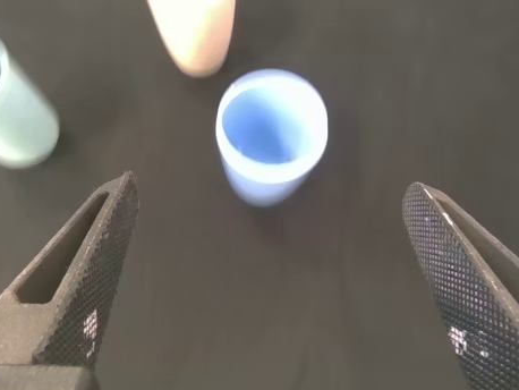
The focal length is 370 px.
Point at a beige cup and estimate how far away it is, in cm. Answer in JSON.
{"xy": [190, 32], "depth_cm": 31.5}
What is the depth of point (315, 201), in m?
0.351
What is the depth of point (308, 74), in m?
0.389
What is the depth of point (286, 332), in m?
0.319
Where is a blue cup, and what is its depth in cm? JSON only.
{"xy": [271, 134], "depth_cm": 32.9}
